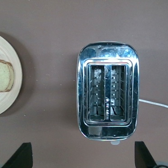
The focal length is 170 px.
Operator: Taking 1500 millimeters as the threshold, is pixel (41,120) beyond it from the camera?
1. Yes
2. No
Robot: 2
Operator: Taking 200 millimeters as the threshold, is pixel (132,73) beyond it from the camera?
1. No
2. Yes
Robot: 2
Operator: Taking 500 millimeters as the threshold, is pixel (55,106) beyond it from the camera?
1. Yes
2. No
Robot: 1
